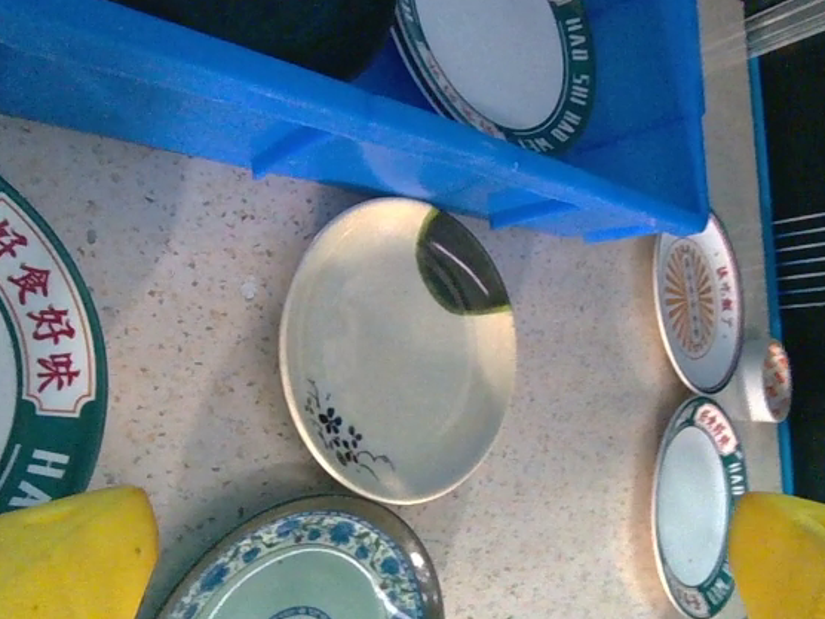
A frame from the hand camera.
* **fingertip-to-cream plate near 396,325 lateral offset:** Left 0.023 m.
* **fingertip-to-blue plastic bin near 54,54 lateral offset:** Left 0.090 m.
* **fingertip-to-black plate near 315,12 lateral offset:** Left 0.059 m.
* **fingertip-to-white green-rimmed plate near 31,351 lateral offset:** Left 0.136 m.
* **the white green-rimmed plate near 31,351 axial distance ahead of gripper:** 0.093 m.
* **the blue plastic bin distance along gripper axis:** 0.076 m.
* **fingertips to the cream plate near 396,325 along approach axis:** 0.198 m.
